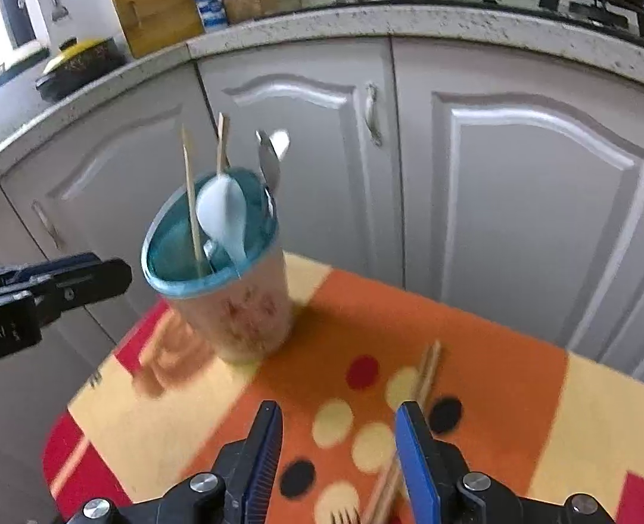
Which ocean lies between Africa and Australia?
The Indian Ocean
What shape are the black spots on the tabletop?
The black spots are round.
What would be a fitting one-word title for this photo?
Kitchen
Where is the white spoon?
The white spoon is in the cup on the table.
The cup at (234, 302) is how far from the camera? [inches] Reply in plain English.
Depth: 11 inches.
